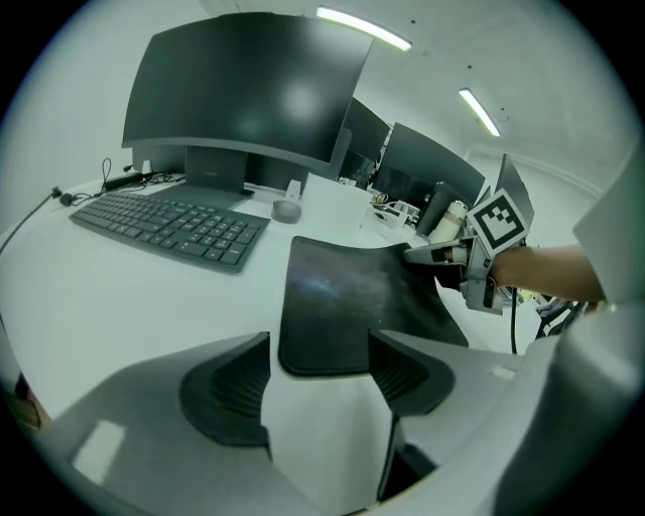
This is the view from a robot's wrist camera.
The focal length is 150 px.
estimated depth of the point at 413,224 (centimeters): 66.0
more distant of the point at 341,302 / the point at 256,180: point at 256,180
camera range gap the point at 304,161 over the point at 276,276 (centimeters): 8.4
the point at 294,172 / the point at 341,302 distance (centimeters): 42.0
